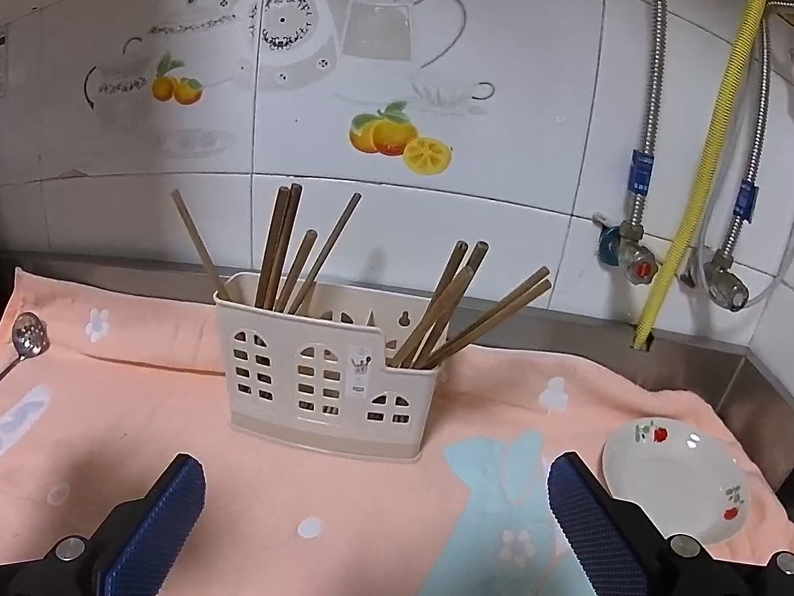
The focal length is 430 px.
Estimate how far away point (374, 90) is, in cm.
36.1
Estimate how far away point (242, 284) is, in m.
0.388
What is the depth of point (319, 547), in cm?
30.9
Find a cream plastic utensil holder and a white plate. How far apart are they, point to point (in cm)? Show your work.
Cream plastic utensil holder: at (310, 380), depth ≈ 36.1 cm
White plate: at (657, 463), depth ≈ 38.9 cm
Difference in the image plane ≈ 38.1 cm
Depth difference = 38.9 − 36.1 = 2.8 cm
Distance = √(difference in the image plane² + depth difference²) = √(38.1² + 2.8²) = 38.2 cm
